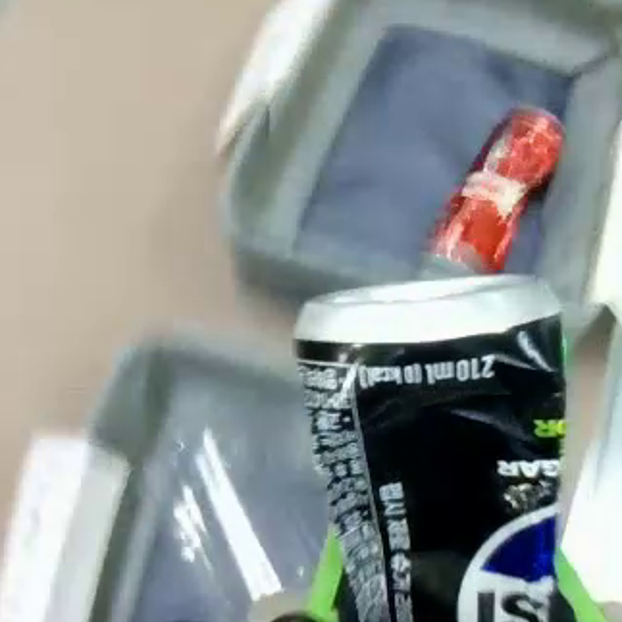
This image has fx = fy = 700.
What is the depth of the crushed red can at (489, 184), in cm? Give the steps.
True size ≈ 4.4 cm
Endpoints: (469, 174), (527, 203)
Size in pixels = √((527 − 469)² + (203 − 174)²) = 65 px
Depth = focal length × true size ÷ size in pixels = 700 × 4.4 ÷ 65 = 47.4 cm
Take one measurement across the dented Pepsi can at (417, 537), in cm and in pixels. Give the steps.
True size ≈ 3.9 cm
Endpoints: (341, 546), (558, 522)
Size in pixels = √((558 − 341)² + (546 − 522)²) = 218 px
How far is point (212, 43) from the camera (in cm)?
52.4
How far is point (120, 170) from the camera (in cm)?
48.4
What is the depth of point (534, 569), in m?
0.121
